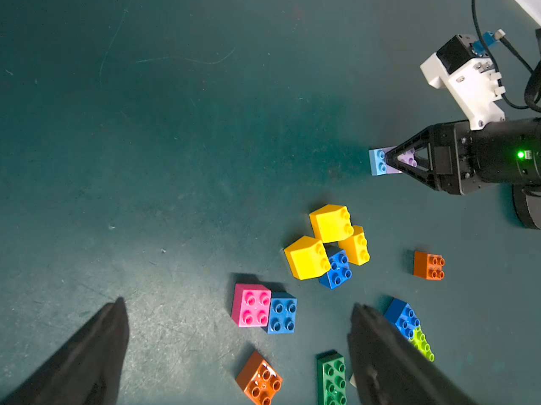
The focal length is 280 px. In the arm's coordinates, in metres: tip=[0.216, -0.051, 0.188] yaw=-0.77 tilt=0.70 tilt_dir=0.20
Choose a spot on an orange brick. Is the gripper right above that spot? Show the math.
Orange brick: at (259, 381)
Spot straight below the gripper: (156, 241)
Error right in the image ≈ 0.095 m
Error up in the image ≈ -0.128 m
Image right, in the arm's axes = (cos(yaw), sin(yaw)) = (cos(-0.77), sin(-0.77)) = (0.718, -0.696)
Image up, in the arm's axes = (-sin(yaw), cos(yaw)) = (0.696, 0.718)
Move = error right · image right + error up · image up = 0.095 · (0.718, -0.696) + (-0.128) · (0.696, 0.718) = (-0.021, -0.158) m
Goal = tip + move = (0.216, -0.051) + (-0.021, -0.158) = (0.195, -0.209) m
Length of the move = √((-0.021)² + (-0.158)²) = 0.159 m
Lined up (within 0.02 m)? 0.159 ≥ 0.02, so no
